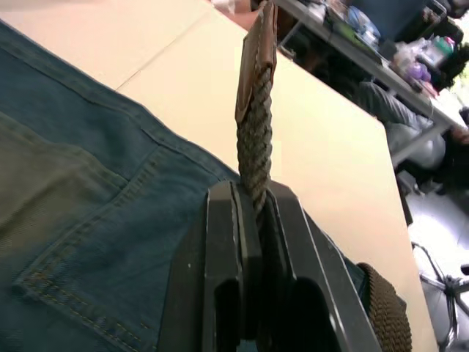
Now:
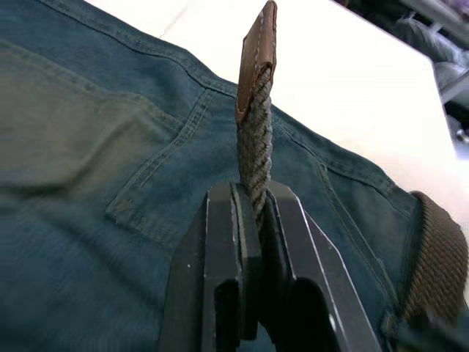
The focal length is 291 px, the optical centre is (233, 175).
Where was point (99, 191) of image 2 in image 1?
[11, 257]
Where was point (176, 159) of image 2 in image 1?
[110, 222]
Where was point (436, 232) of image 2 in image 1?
[379, 309]
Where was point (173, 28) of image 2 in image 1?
[134, 80]
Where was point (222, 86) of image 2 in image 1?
[176, 143]
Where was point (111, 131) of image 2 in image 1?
[42, 187]
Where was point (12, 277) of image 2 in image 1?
out of view
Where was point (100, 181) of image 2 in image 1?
[15, 245]
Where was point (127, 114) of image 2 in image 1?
[65, 168]
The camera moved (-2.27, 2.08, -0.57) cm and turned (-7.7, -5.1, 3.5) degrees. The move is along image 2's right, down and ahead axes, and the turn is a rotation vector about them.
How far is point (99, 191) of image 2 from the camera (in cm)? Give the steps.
In image 1: (11, 257)
Lens distortion: small
Corrected for the turn = (11, 257) rotated by (7.7, 5.1, -3.5) degrees = (59, 224)
Parallax in x = 59 - 99 = -40 px
Pixels from centre = 59 - 233 = -174 px
Depth = (focal length * move right - pixels from centre * move ahead) / parallax = (291 * (-2.27) - (-174) * (-0.57)) / (-40) = (-660.57 - 99.18) / (-40) = -759.75 / (-40) = 19.0 cm
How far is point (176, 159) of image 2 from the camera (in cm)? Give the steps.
In image 1: (110, 222)
Lens distortion: small
Corrected for the turn = (110, 222) rotated by (7.7, 5.1, -3.5) degrees = (143, 188)
Parallax in x = 143 - 176 = -33 px
Pixels from centre = 143 - 233 = -90 px
Depth = (focal length * move right - pixels from centre * move ahead) / parallax = (291 * (-2.27) - (-90) * (-0.57)) / (-33) = (-660.57 - 51.3) / (-33) = -711.87 / (-33) = 21.6 cm
